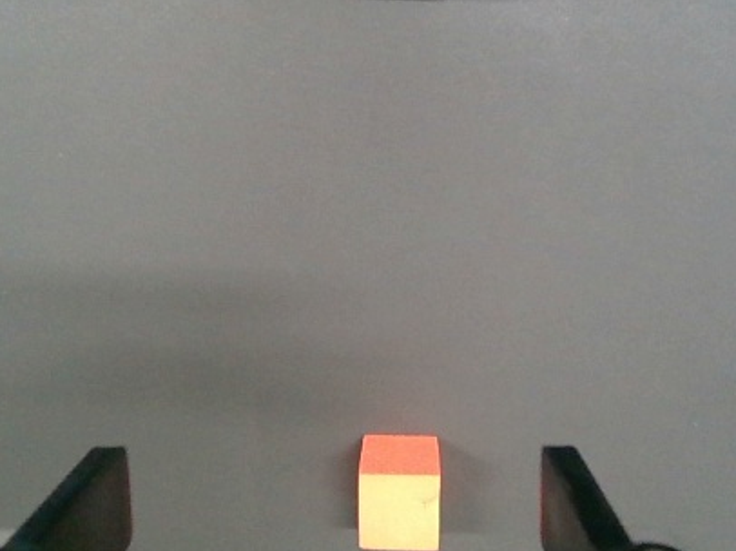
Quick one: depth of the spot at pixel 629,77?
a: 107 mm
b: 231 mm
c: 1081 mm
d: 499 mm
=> d
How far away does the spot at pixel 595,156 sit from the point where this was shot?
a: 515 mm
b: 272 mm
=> a
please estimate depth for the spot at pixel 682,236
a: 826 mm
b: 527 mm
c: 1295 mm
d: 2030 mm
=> b
